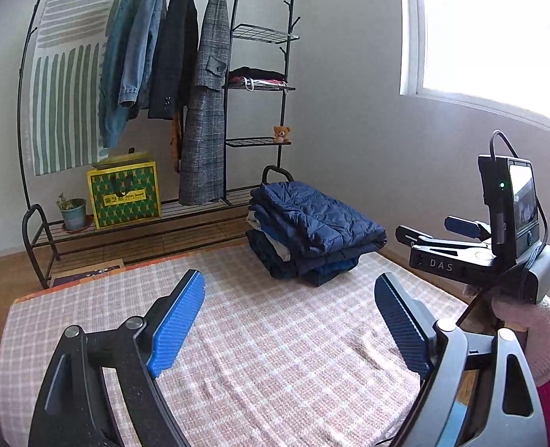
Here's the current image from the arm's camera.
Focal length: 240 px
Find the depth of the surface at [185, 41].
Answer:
67.8 cm
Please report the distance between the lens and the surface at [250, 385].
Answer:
32.7 cm
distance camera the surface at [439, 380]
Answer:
4.4 cm
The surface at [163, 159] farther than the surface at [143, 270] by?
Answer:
66.8 cm
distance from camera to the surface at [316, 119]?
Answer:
156.9 cm
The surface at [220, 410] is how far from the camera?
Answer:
27.9 cm
